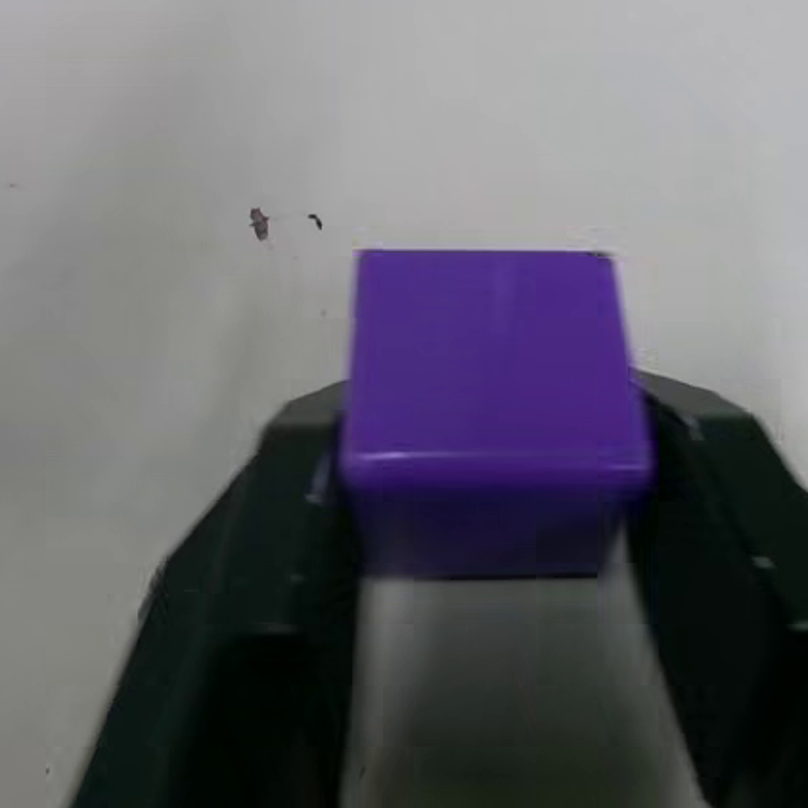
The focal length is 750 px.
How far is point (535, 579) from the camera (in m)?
0.089
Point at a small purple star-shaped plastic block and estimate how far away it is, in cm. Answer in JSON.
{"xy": [496, 445], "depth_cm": 7.1}
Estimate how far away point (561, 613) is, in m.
0.087
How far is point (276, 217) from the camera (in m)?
0.127
